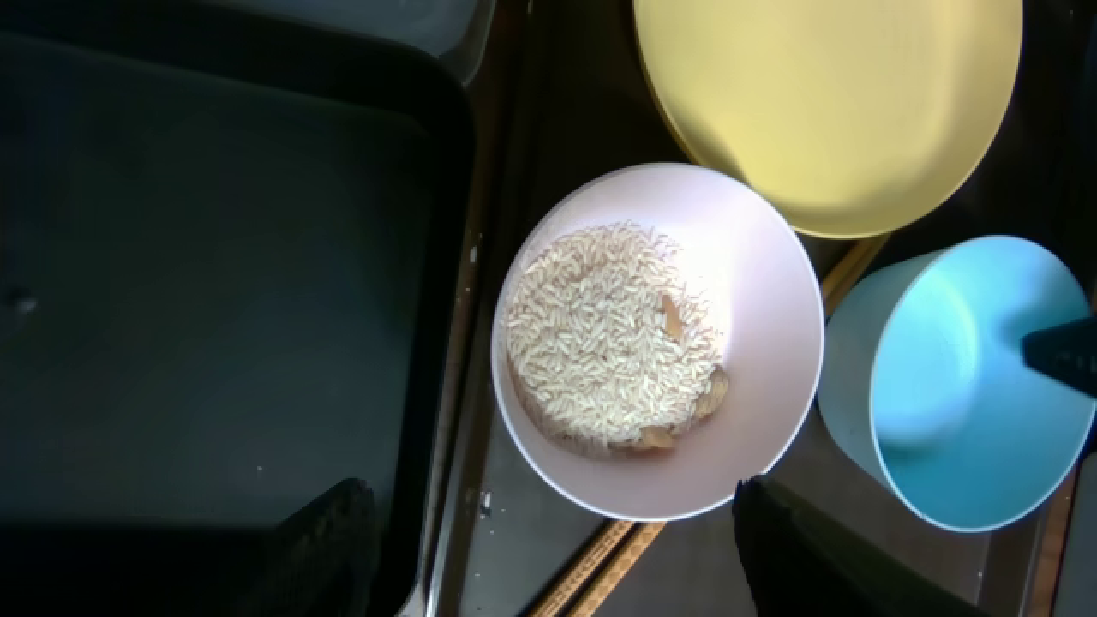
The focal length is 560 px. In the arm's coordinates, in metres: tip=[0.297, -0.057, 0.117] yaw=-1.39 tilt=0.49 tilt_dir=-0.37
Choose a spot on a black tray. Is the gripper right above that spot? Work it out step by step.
Black tray: pixel (237, 146)
Going straight down, the gripper lands at: (463, 382)
Offset right in the picture: about -0.079 m
Offset up in the picture: about 0.085 m
Picture right, in the arm's axes = (cos(yaw), sin(yaw)) = (cos(-1.39), sin(-1.39)) = (0.180, -0.984)
Picture up, in the arm's axes = (-sin(yaw), cos(yaw)) = (0.984, 0.180)
Move = offset right * picture right + offset up * picture up = -0.079 * (0.180, -0.984) + 0.085 * (0.984, 0.180) = (0.069, 0.093) m
Target = tip + move = (0.297, -0.057) + (0.069, 0.093) = (0.366, 0.036) m
Distance to move = sqrt(0.069^2 + 0.093^2) = 0.116 m
Lined up (within 0.02 m)? 0.116 >= 0.02, so no
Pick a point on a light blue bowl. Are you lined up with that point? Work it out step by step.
Light blue bowl: pixel (962, 427)
Going straight down, the gripper lands at: (463, 382)
Offset right in the picture: about 0.240 m
Offset up in the picture: about -0.029 m
Picture right, in the arm's axes = (cos(yaw), sin(yaw)) = (cos(-1.39), sin(-1.39)) = (0.180, -0.984)
Picture up, in the arm's axes = (-sin(yaw), cos(yaw)) = (0.984, 0.180)
Move = offset right * picture right + offset up * picture up = 0.240 * (0.180, -0.984) + (-0.029) * (0.984, 0.180) = (0.015, -0.241) m
Target = tip + move = (0.297, -0.057) + (0.015, -0.241) = (0.312, -0.298) m
Distance to move = sqrt(0.015^2 + (-0.241)^2) = 0.241 m
Lined up (within 0.02 m)? 0.241 >= 0.02, so no
